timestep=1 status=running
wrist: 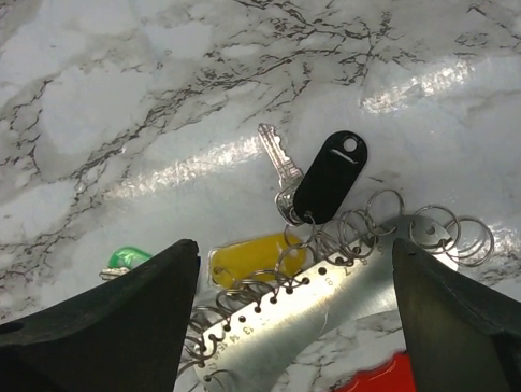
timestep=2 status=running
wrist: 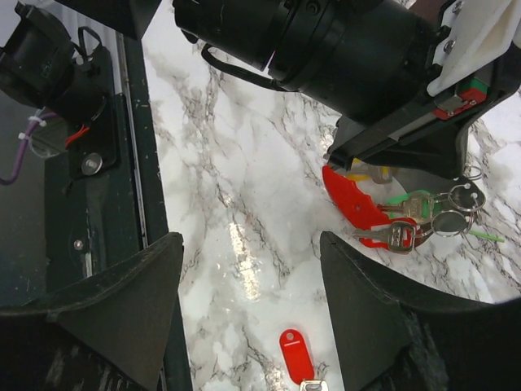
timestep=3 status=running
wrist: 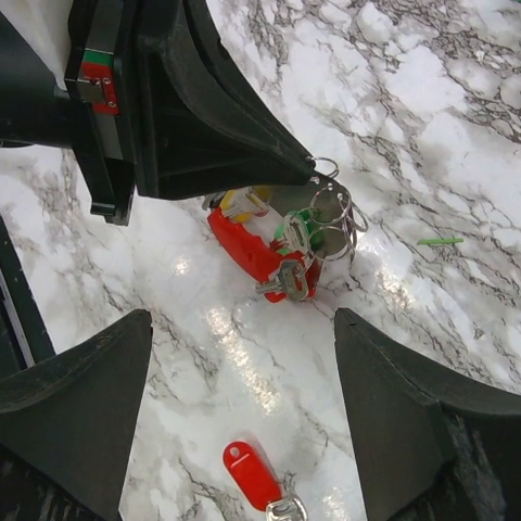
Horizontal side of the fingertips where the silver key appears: right
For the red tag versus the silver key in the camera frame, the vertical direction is down.
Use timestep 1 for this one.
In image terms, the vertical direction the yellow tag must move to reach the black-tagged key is up.
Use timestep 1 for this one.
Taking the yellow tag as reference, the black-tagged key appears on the right side in the photo.
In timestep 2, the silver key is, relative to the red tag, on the right.
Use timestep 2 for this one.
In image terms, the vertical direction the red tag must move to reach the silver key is up.
